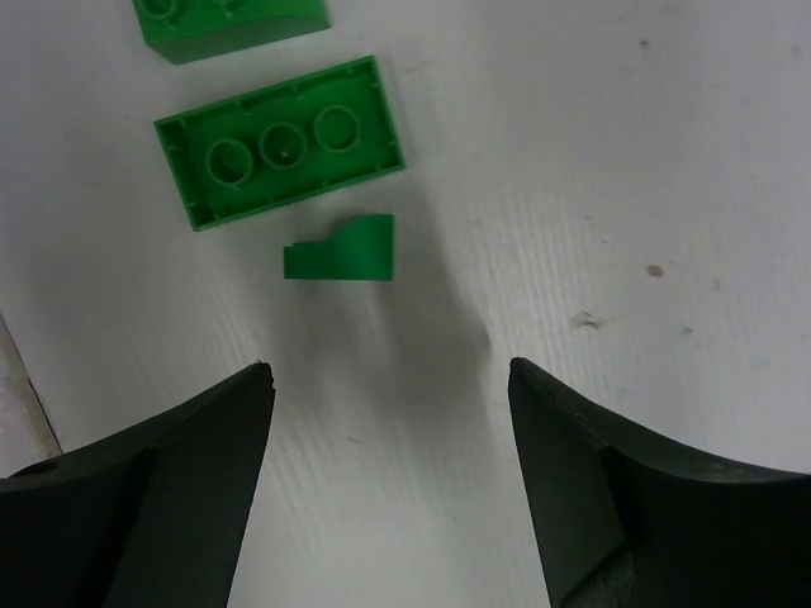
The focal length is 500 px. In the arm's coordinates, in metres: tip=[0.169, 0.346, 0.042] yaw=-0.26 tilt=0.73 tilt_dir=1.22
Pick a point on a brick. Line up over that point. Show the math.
Brick: at (279, 142)
Spot straight below the gripper: (388, 359)
Offset right in the picture ≈ -0.030 m
Offset up in the picture ≈ 0.067 m
Picture right, in the arm's axes = (cos(yaw), sin(yaw)) = (cos(-0.26), sin(-0.26)) = (0.966, -0.257)
Picture up, in the arm's axes = (-sin(yaw), cos(yaw)) = (0.257, 0.966)
Move = offset right * picture right + offset up * picture up = -0.030 * (0.966, -0.257) + 0.067 * (0.257, 0.966) = (-0.012, 0.072) m
New position = tip + move = (0.169, 0.346) + (-0.012, 0.072) = (0.157, 0.418) m
Length of the move = sqrt((-0.012)^2 + 0.072^2) = 0.073 m
Lined up already (within 0.02 m)? 0.073 >= 0.02, so no
